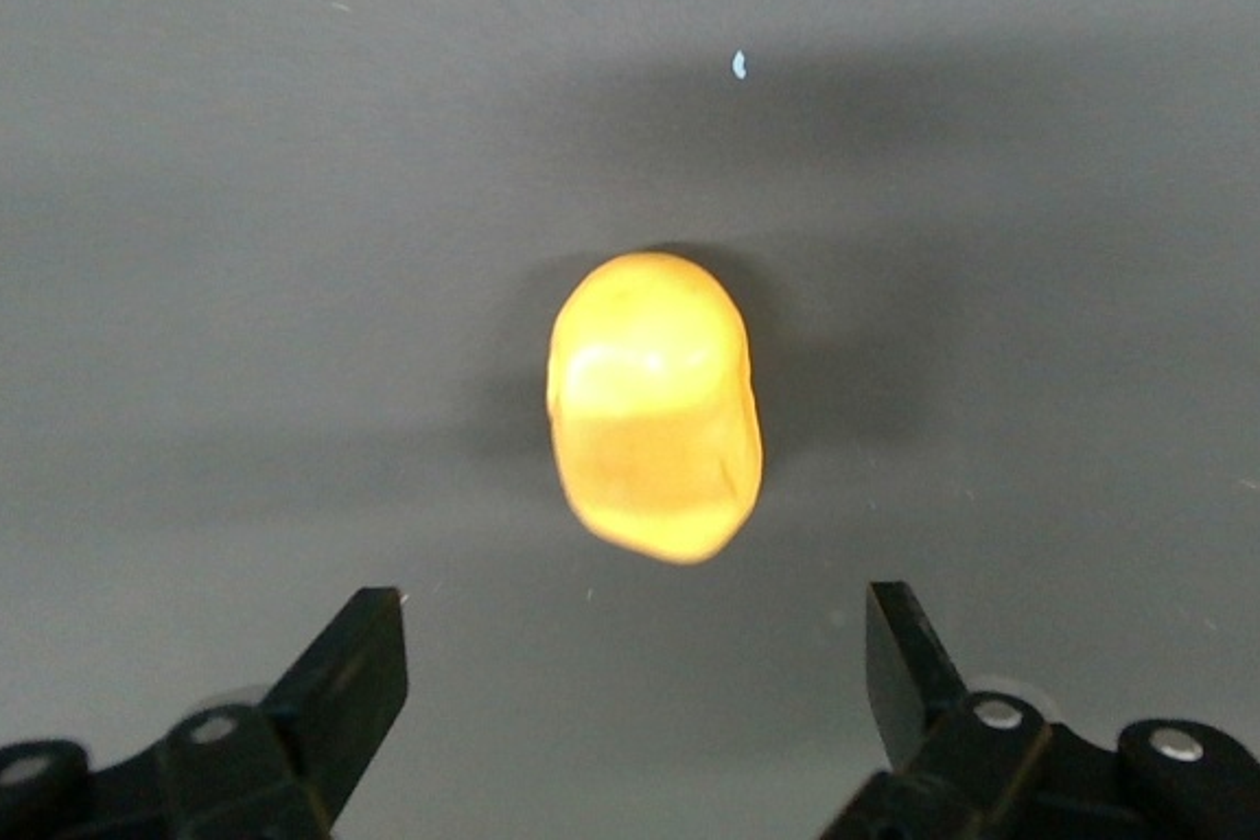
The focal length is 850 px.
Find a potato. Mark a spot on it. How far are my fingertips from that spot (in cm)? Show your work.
Where the fingertips would meet: at (638, 644), depth ≈ 16.4 cm
Potato: at (652, 405), depth ≈ 20.4 cm
Forward = object depth − fingertip depth = 20.4 − 16.4 = 4.0 cm
Right of the fingertips ≈ 0.1 cm
Down from the fingertips ≈ -4.3 cm
Distance = √(forward² + right² + down²) = √(4.0² + 0.1² + (-4.3)²) = 5.9 cm
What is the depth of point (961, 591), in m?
0.315
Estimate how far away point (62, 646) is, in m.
0.306
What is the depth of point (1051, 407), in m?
0.285
